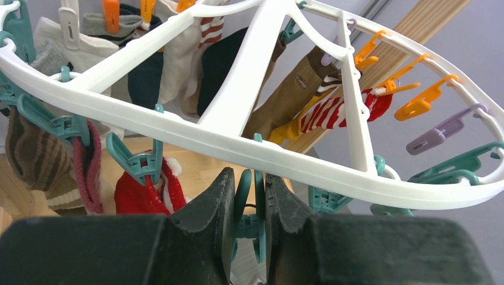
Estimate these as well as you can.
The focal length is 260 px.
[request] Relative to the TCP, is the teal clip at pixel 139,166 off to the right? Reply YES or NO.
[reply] NO
